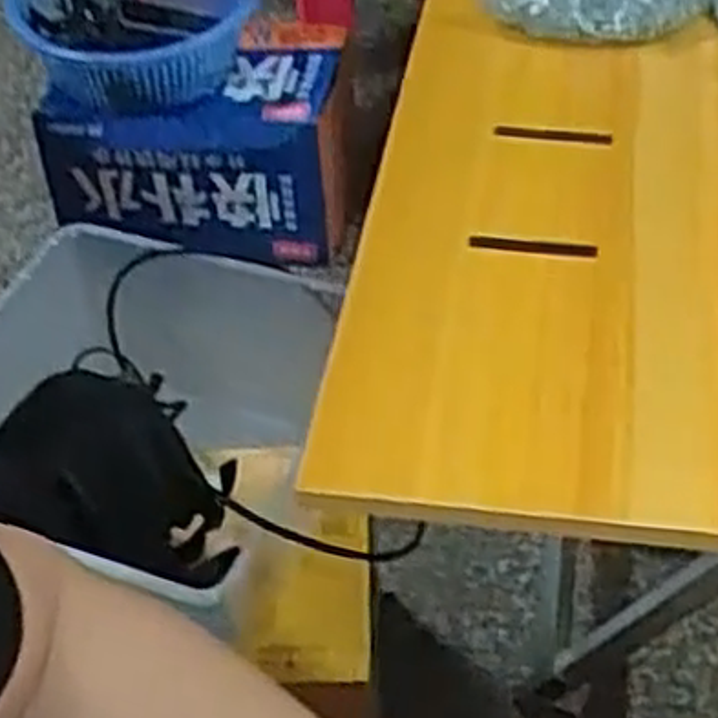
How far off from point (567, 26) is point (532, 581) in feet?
1.77

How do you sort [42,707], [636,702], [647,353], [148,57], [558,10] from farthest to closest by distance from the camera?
1. [148,57]
2. [636,702]
3. [647,353]
4. [558,10]
5. [42,707]

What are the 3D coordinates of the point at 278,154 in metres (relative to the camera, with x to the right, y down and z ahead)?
(-0.090, -0.229, 1.431)

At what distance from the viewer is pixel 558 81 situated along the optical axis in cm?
91.6

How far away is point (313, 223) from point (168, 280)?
45.0 centimetres

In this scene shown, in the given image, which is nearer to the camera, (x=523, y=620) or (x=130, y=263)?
(x=130, y=263)

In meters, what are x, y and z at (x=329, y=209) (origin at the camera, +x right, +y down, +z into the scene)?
(-0.034, -0.172, 1.462)

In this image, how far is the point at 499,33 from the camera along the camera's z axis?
3.088 feet

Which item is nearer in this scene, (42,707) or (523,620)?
(42,707)

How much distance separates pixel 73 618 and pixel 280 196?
1.06 metres

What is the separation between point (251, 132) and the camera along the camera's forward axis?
142.7cm

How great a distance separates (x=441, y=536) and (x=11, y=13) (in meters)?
0.76

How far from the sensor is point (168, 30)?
1399 mm

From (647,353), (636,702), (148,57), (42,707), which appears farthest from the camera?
(148,57)

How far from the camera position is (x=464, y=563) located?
1243mm

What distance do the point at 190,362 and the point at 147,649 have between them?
2.175 feet

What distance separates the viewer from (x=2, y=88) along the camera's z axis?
6.141 feet

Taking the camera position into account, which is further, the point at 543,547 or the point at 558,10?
the point at 543,547

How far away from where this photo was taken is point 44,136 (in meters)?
1.52

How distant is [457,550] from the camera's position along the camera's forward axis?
1248 mm

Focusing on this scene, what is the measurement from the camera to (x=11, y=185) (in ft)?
5.50

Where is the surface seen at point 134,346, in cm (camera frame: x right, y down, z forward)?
(-19.6, -1.1, 109.9)

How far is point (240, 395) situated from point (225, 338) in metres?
0.05
